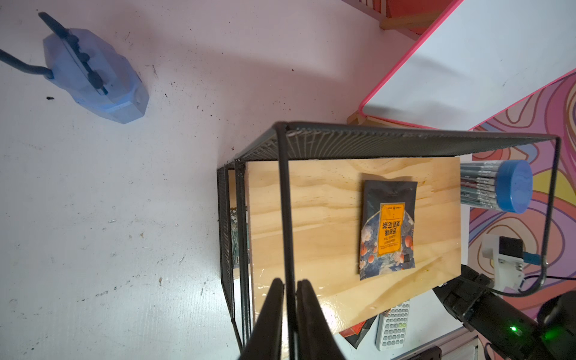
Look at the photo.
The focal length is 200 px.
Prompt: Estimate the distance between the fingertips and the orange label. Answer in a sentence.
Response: The Euclidean distance from the gripper fingertips to the orange label is 6.1 in.

